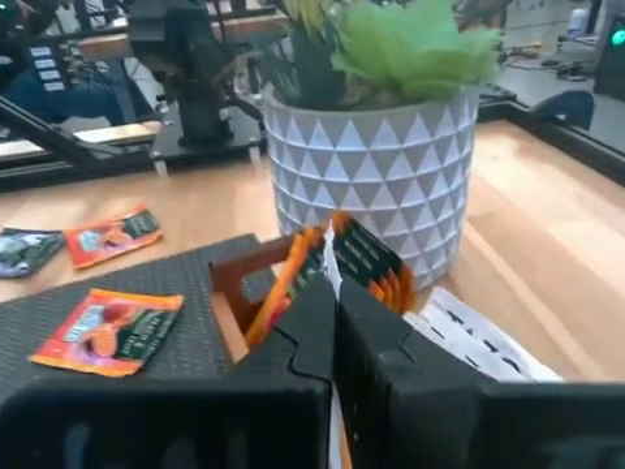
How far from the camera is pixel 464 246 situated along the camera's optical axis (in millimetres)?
327

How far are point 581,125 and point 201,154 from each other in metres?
0.414

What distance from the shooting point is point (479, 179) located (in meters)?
0.415

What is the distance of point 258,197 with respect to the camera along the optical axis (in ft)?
1.371

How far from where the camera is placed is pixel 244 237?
14.09 inches

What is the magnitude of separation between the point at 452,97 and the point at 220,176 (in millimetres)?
300

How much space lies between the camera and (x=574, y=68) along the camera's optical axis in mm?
3112

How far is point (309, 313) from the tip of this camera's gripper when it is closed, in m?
0.026

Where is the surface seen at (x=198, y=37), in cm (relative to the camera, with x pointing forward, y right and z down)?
(42.3, -11.5, -19.9)

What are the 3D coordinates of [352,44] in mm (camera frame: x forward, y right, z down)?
(216, 20, -96)

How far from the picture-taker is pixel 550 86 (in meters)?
2.892

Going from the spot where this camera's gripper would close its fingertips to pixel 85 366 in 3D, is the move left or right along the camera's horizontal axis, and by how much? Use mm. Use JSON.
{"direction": "left", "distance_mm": 142}

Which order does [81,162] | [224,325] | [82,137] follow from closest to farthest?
[224,325] < [81,162] < [82,137]

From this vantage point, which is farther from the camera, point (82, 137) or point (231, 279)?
point (82, 137)

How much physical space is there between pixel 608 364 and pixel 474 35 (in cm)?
18.5

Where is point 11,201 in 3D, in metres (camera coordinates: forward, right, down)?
(0.453, -0.336, -0.037)

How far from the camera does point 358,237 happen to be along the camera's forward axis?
20.6 centimetres

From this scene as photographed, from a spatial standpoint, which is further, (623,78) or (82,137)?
(623,78)

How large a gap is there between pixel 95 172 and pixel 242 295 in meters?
0.345

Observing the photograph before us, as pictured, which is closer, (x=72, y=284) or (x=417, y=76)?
(x=417, y=76)

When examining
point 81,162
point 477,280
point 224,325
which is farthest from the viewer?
point 81,162

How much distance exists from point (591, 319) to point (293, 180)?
195 mm

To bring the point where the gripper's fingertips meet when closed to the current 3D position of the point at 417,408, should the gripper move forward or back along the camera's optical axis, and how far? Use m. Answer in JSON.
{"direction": "back", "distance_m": 0.052}

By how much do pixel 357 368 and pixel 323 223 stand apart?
17.0cm

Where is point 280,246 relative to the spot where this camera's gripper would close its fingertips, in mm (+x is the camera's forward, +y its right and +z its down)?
(117, -22, -12)

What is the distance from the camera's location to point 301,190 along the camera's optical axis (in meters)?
0.249

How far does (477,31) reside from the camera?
0.218m
